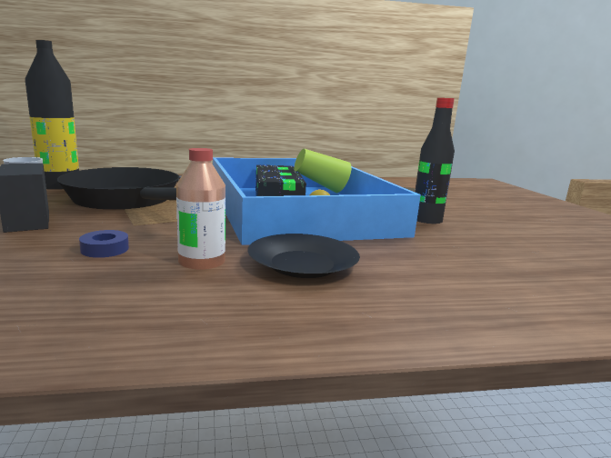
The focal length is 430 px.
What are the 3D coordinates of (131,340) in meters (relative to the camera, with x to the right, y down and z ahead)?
(-0.162, 0.104, 0.387)

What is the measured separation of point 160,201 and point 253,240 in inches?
11.79

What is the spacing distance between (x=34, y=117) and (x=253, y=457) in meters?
1.163

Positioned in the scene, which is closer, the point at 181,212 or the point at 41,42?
the point at 181,212

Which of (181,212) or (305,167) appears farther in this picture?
(305,167)

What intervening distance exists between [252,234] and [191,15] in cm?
97.4

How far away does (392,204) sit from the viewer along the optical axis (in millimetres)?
713

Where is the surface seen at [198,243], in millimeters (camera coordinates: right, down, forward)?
(-138, 19, 543)

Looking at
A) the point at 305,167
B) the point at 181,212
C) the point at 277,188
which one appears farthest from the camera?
the point at 305,167

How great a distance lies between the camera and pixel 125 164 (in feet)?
4.562

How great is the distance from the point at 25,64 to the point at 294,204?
111.6 centimetres

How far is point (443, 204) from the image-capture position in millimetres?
833

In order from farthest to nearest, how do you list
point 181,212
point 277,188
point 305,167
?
point 305,167 → point 277,188 → point 181,212

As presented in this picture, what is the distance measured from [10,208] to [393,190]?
63.9 centimetres

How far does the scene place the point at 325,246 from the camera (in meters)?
0.637

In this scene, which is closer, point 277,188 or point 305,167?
point 277,188

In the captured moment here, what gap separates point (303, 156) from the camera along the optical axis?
923 millimetres

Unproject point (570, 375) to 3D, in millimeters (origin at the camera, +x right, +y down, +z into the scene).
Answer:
(251, 139, 423)

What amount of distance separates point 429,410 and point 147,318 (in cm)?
149.9

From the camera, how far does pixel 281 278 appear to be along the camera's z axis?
54.5cm

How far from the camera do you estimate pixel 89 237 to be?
0.585 meters

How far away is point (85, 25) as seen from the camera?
1.245 meters

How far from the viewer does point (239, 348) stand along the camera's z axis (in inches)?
15.32
